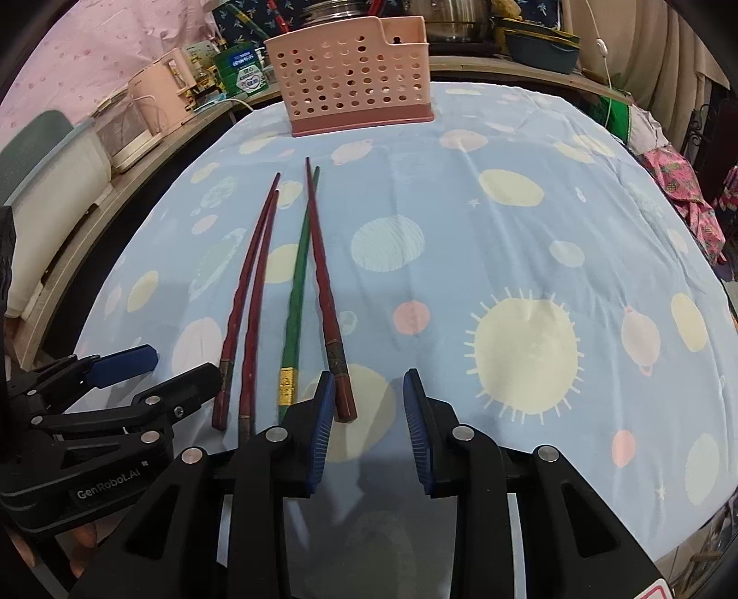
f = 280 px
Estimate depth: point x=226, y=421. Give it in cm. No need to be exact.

13

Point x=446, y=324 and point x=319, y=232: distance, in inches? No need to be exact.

4

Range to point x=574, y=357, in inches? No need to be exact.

5

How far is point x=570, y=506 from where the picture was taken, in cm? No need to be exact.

5

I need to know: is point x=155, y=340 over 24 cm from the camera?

no

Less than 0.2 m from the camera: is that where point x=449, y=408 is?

yes

